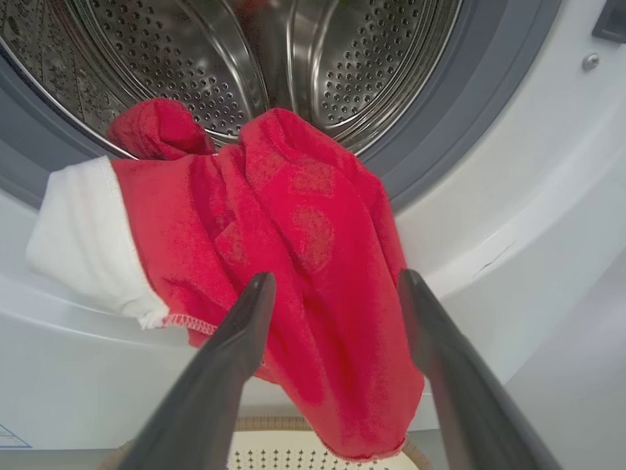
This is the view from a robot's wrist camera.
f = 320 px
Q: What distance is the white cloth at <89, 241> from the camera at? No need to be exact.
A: The photo places the white cloth at <89, 241> at a depth of 0.14 metres.
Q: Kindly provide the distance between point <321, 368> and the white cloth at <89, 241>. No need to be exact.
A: The straight-line distance between point <321, 368> and the white cloth at <89, 241> is 0.12 metres.
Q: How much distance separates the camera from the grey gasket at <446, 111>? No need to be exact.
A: The grey gasket at <446, 111> appears at a camera distance of 0.16 metres.
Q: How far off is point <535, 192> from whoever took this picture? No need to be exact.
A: Looking through the camera, point <535, 192> is about 0.19 metres away.
